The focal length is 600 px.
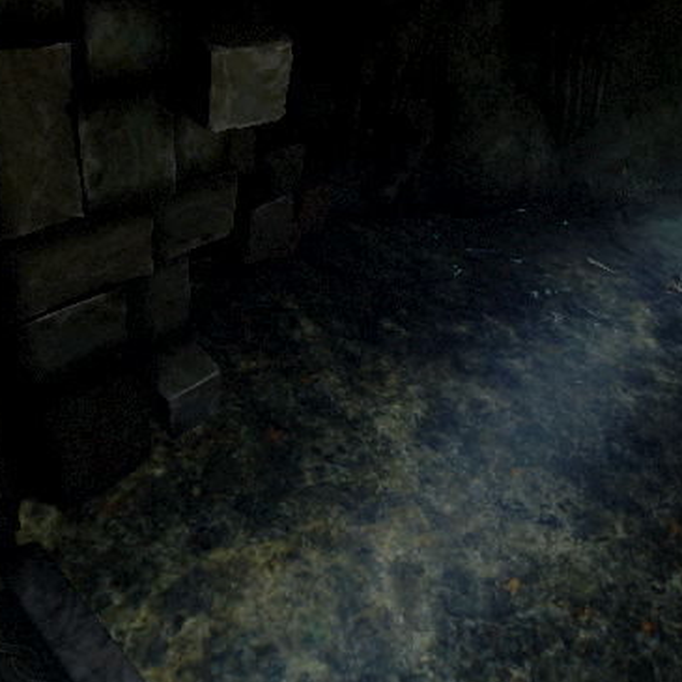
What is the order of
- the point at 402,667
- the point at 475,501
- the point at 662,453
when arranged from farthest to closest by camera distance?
the point at 662,453
the point at 475,501
the point at 402,667

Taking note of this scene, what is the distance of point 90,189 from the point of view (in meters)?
2.15

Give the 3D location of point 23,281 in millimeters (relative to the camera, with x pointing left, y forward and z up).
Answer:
(1115, 2206, 224)

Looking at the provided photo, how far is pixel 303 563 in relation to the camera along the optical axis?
114 inches

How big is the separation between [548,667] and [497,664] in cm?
23

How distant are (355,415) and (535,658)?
149cm

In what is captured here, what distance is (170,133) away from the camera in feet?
7.36

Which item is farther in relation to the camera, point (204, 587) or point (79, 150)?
point (204, 587)

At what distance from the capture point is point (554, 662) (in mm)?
2693

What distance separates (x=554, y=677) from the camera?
265 centimetres

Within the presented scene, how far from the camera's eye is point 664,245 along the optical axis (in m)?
6.27

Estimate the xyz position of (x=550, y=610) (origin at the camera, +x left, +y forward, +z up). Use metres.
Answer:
(-0.98, 2.86, -1.24)

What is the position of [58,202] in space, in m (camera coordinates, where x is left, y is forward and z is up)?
(0.97, 2.13, 0.49)

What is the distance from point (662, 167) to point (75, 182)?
304 inches

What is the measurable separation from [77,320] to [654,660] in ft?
9.51

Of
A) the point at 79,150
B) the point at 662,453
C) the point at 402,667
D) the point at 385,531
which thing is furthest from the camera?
the point at 662,453

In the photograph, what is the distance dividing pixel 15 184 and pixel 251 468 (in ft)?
5.70

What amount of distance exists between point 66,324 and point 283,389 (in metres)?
1.36

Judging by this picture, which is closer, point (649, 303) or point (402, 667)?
point (402, 667)

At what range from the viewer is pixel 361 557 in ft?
9.59

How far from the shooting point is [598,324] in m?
4.72

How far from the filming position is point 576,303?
16.1ft

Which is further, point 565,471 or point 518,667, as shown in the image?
point 565,471
